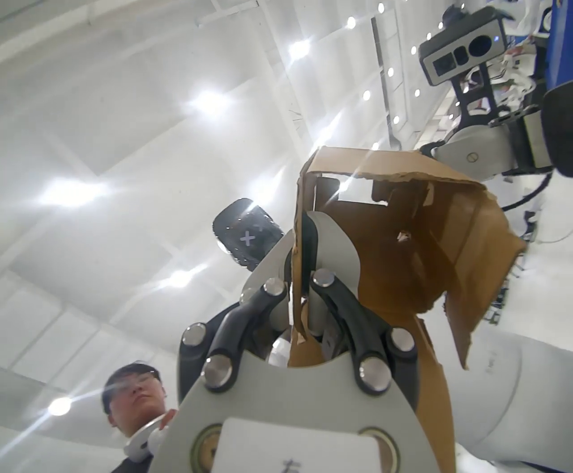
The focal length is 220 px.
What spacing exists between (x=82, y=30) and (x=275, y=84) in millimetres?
2842

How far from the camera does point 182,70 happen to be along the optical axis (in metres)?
3.120

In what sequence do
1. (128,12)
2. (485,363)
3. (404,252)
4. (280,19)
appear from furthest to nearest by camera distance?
(280,19) > (128,12) > (485,363) > (404,252)

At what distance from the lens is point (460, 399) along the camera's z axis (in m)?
0.313

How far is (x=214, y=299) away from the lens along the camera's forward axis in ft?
13.874

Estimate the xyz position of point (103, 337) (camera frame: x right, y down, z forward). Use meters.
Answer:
(-3.665, 2.142, 3.711)

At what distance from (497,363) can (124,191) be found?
168.30 inches

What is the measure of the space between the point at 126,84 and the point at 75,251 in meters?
2.721

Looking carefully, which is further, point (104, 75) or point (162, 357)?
point (162, 357)

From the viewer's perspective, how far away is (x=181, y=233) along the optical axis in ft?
12.346

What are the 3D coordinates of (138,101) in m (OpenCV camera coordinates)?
(-2.339, -1.823, 2.996)

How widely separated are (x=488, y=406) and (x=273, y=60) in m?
4.648

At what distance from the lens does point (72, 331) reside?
3410 mm

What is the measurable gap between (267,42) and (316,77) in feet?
3.513

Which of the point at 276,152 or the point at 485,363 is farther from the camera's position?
the point at 276,152

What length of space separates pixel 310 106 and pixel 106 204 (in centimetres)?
395.3

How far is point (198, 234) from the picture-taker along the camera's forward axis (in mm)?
3871

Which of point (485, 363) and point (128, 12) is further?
point (128, 12)

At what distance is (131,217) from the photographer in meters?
3.378

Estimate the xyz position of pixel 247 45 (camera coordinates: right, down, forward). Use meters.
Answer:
(-0.800, -2.916, 3.395)

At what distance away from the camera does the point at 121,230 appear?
3.360 metres

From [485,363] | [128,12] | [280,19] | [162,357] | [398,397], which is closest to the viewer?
[398,397]

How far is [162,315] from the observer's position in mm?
4100
